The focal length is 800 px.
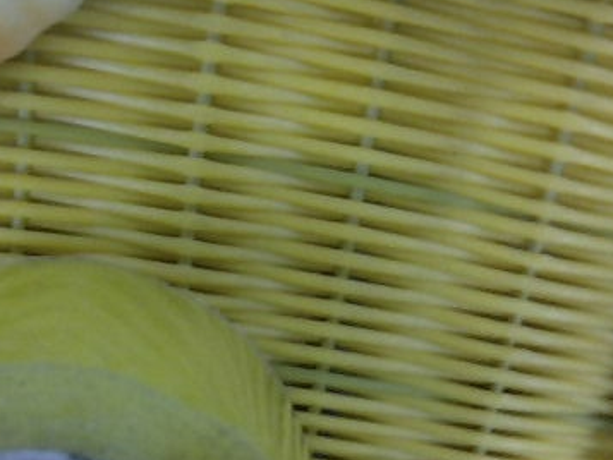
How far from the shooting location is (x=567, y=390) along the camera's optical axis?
18.3 cm

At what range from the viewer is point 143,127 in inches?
6.18

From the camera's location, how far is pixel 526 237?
172 millimetres

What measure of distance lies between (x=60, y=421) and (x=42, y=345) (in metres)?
0.012

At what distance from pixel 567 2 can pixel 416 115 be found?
34 millimetres

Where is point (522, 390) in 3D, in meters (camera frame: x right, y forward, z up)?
(0.049, 0.184, -0.036)

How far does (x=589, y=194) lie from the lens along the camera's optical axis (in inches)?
6.72

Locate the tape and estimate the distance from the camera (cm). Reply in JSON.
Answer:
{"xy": [14, 405], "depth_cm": 10.4}

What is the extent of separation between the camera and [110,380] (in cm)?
10.8

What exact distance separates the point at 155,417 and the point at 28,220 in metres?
0.068

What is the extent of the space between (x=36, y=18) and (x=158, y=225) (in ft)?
0.170

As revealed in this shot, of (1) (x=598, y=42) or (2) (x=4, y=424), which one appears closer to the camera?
(2) (x=4, y=424)

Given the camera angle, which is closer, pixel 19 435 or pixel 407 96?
pixel 19 435

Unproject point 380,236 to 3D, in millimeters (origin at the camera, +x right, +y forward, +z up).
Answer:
(15, 169, -1)

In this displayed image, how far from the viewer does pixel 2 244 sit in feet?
0.524

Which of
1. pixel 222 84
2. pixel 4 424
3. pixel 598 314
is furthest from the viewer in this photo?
pixel 598 314

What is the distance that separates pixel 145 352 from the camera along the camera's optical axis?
12.0 cm

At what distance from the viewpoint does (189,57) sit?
0.510ft
